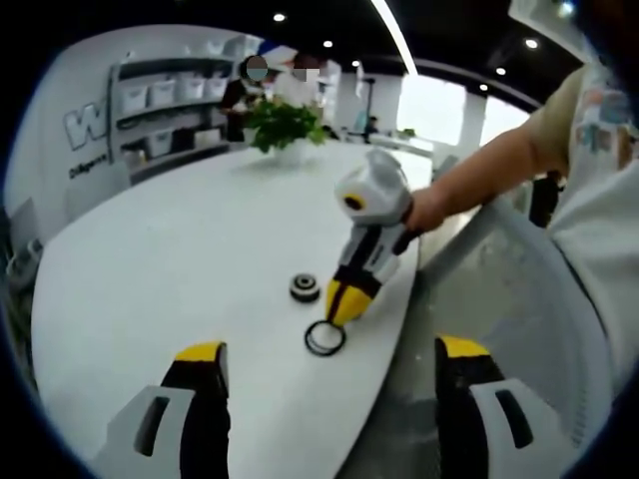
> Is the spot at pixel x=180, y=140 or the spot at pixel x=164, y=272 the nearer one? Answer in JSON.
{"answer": "spot at pixel x=164, y=272"}
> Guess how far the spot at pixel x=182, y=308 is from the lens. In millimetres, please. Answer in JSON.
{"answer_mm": 244}
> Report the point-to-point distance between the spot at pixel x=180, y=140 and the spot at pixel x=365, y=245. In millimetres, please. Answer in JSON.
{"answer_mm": 2405}
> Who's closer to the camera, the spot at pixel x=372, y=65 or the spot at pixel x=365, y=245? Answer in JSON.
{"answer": "spot at pixel x=365, y=245"}
